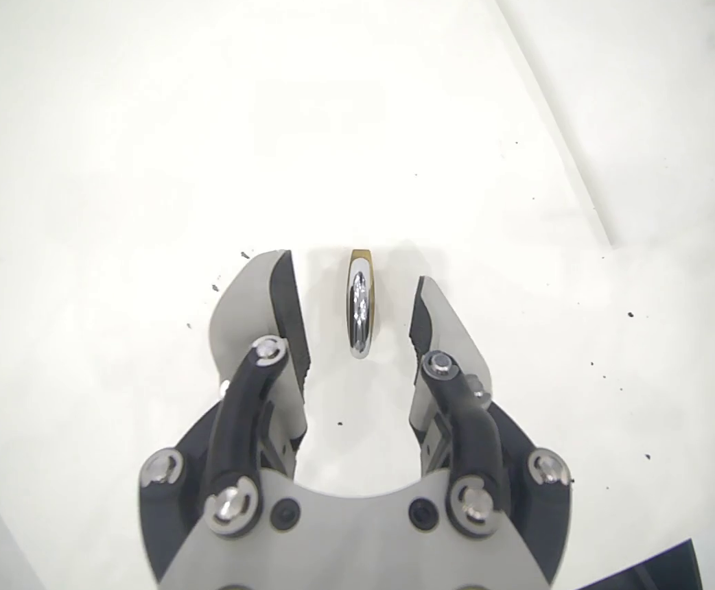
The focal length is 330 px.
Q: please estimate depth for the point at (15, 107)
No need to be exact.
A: roughly 0.17 metres
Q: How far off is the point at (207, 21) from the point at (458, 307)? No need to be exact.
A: roughly 0.19 metres
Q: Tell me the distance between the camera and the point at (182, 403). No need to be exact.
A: roughly 0.18 metres
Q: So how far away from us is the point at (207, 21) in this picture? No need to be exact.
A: roughly 0.16 metres
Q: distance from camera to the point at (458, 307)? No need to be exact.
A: roughly 0.17 metres
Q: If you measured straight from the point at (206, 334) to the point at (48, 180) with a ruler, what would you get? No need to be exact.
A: roughly 0.12 metres
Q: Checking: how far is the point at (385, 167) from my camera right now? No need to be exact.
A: roughly 0.16 metres
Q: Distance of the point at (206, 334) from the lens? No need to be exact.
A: roughly 0.18 metres
